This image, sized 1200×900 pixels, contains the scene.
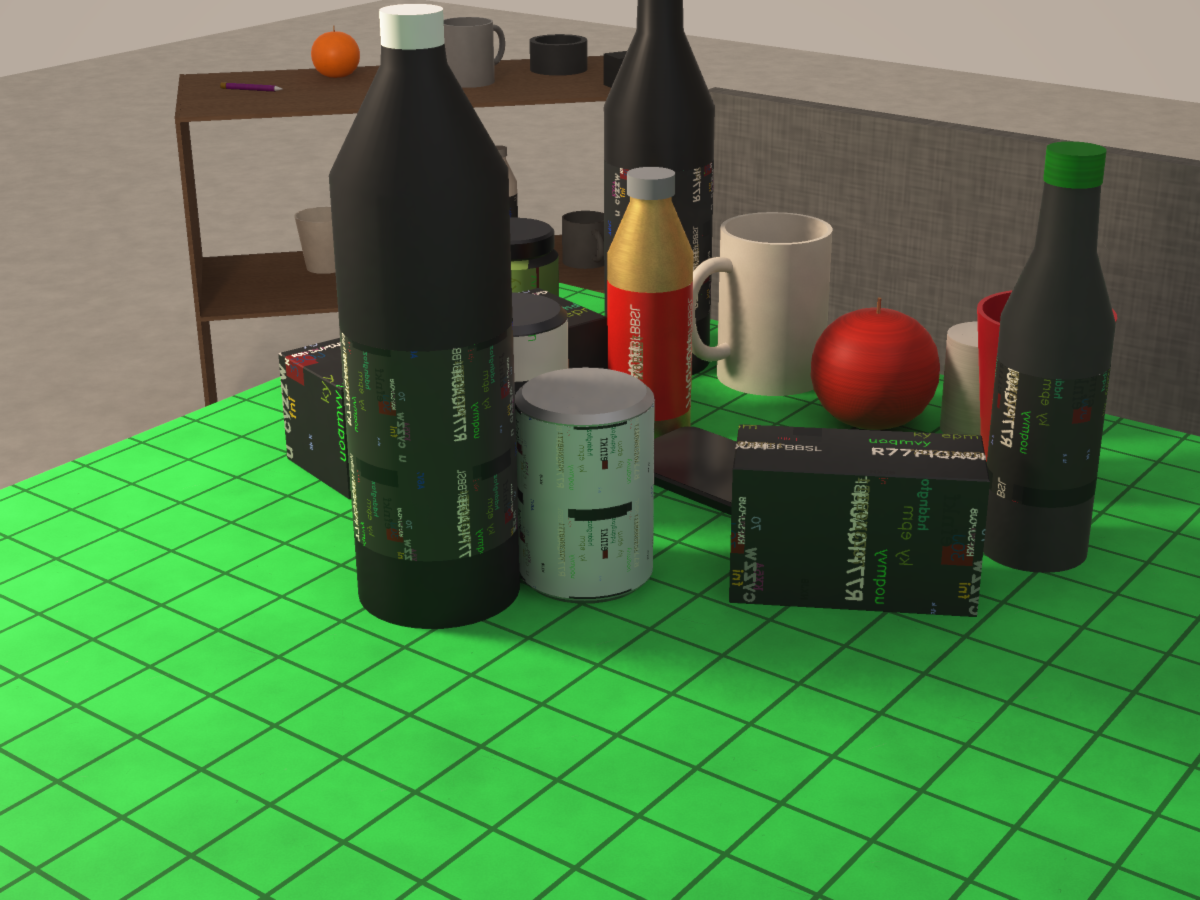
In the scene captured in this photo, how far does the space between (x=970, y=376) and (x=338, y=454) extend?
0.401m

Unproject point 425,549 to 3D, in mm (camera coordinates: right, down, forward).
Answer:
(-89, 51, 887)

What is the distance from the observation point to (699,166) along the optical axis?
1.173m

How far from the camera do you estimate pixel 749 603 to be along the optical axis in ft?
3.044

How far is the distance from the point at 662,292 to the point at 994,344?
0.208m

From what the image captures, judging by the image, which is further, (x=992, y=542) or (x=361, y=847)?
(x=992, y=542)

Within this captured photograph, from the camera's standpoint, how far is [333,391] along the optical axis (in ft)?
3.369

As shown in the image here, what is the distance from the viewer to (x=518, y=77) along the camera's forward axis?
276.0 cm

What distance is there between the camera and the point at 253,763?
795mm

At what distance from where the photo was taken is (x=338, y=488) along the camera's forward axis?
3.462 ft

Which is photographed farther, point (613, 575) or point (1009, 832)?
point (613, 575)

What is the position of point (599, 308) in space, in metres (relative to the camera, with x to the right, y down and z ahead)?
(0.000, -0.111, 1.364)

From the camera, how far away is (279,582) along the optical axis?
0.954 metres

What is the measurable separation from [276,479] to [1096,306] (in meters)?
0.500

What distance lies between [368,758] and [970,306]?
87.0 centimetres

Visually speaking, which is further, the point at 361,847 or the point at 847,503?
the point at 847,503

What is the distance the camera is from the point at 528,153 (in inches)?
188.70
